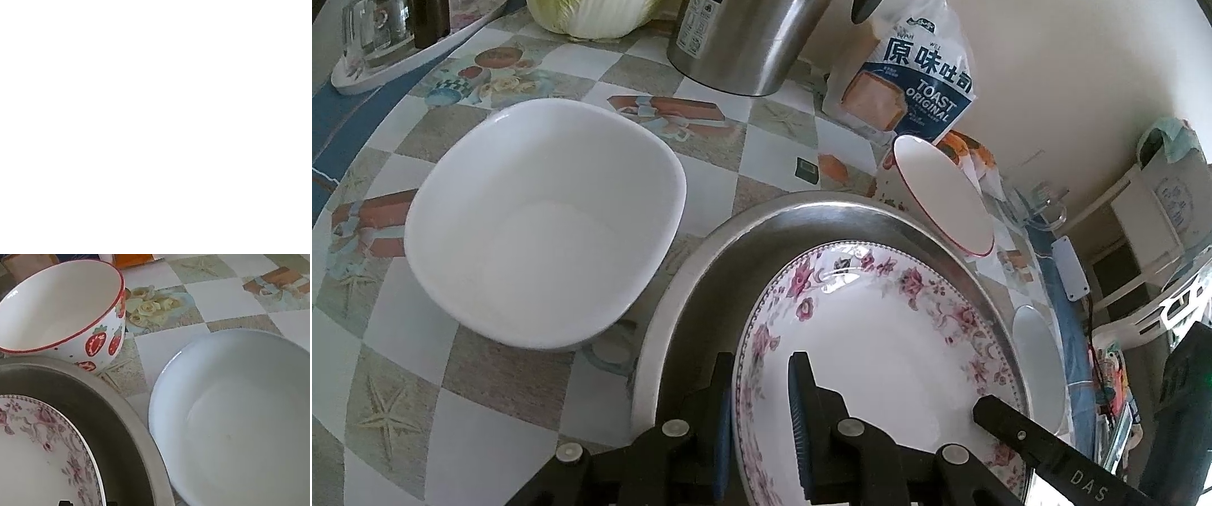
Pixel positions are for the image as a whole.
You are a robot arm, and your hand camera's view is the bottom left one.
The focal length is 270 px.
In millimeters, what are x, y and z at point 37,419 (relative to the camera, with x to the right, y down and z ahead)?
(-69, 23, 147)

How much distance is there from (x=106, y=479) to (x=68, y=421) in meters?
0.037

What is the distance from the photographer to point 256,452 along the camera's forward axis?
15.4cm

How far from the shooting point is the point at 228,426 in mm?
160

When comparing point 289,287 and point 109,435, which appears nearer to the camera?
point 109,435

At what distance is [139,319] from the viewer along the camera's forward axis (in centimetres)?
25.5

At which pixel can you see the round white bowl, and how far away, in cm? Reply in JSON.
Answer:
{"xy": [253, 431], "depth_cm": 15.9}

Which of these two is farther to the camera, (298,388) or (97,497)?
(298,388)

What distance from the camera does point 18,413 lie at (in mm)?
153

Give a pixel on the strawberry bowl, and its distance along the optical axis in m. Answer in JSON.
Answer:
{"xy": [59, 313], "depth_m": 0.241}

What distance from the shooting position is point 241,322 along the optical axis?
24.0 cm

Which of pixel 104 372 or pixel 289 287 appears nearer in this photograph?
pixel 104 372

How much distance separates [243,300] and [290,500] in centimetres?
19.6

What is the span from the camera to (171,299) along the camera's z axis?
0.881ft

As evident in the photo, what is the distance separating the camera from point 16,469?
146 mm

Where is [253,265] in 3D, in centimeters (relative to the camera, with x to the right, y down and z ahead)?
(12.8, -14.4, 29.9)

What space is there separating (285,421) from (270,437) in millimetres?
15

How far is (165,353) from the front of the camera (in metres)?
0.227

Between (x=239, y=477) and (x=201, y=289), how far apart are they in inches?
7.72
